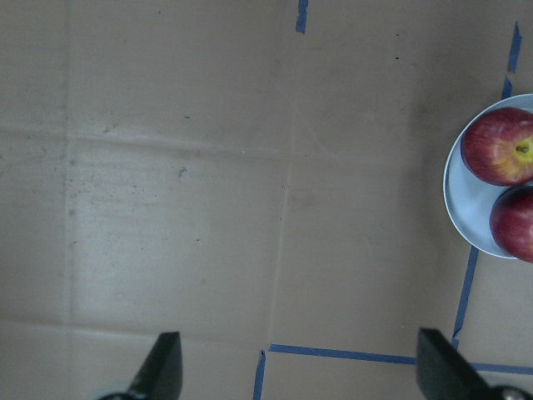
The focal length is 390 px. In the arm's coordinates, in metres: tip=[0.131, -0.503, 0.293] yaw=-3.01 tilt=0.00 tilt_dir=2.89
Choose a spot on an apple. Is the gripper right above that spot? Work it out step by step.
Apple: pixel (496, 143)
Where the gripper would land: (278, 221)
Offset right in the picture ~ 0.212 m
Offset up in the picture ~ 0.082 m
Picture right, in the arm's axes = (cos(yaw), sin(yaw)) = (cos(-3.01), sin(-3.01)) = (-0.991, -0.131)
Picture up, in the arm's axes = (-sin(yaw), cos(yaw)) = (0.131, -0.991)
Move = offset right * picture right + offset up * picture up = 0.212 * (-0.991, -0.131) + 0.082 * (0.131, -0.991) = (-0.199, -0.109) m
Goal = tip + move = (0.131, -0.503) + (-0.199, -0.109) = (-0.068, -0.612) m
Distance to move = sqrt((-0.199)**2 + (-0.109)**2) = 0.227 m
Lined up (within 0.02 m)? 0.227 >= 0.02, so no
